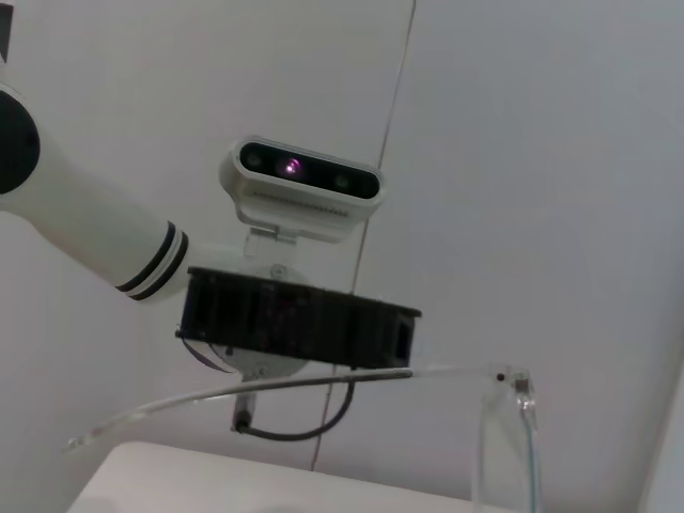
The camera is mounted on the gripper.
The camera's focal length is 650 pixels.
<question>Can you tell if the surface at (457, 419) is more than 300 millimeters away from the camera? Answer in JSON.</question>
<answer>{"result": true}</answer>
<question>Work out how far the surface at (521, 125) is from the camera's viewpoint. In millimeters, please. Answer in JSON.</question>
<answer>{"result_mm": 700}</answer>
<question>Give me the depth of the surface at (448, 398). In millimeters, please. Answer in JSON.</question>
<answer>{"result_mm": 742}</answer>
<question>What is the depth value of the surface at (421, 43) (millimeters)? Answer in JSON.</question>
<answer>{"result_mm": 678}</answer>
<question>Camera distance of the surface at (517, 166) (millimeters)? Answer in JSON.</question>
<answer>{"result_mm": 706}</answer>
